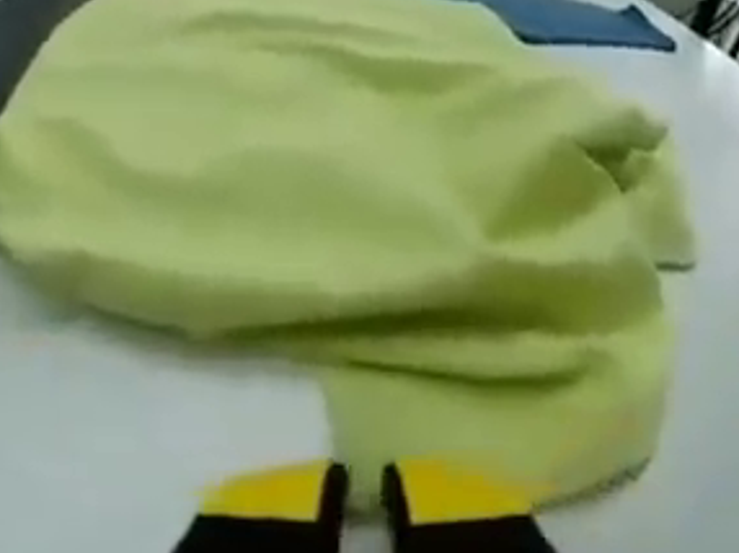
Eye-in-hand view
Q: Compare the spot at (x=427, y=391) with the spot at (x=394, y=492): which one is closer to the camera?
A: the spot at (x=394, y=492)
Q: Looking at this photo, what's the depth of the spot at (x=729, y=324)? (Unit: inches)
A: around 8.4 inches
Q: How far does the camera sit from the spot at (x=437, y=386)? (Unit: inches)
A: around 6.1 inches
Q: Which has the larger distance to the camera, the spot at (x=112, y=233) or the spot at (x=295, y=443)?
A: the spot at (x=112, y=233)
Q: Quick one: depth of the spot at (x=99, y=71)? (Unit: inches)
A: around 8.3 inches
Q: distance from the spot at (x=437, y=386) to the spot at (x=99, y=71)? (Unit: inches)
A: around 7.7 inches
